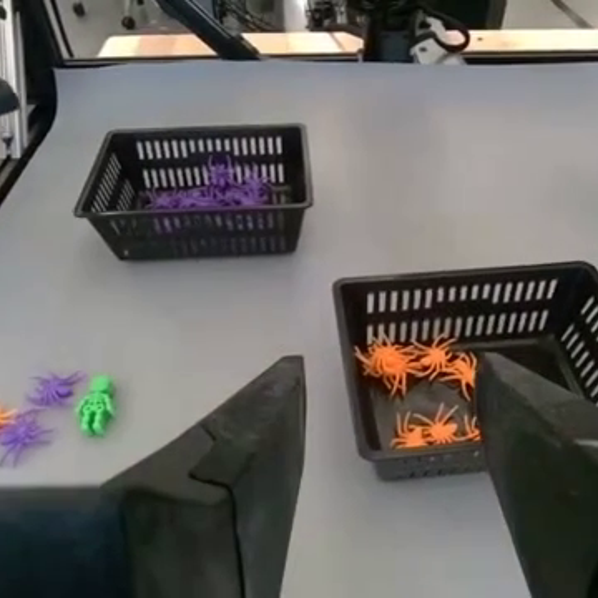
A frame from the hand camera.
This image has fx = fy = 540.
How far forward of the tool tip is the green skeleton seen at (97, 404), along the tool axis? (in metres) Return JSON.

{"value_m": 0.16}

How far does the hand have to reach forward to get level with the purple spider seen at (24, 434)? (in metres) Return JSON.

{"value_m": 0.15}

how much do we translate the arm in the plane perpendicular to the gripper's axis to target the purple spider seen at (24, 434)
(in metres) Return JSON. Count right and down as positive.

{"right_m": -0.18, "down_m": 0.12}

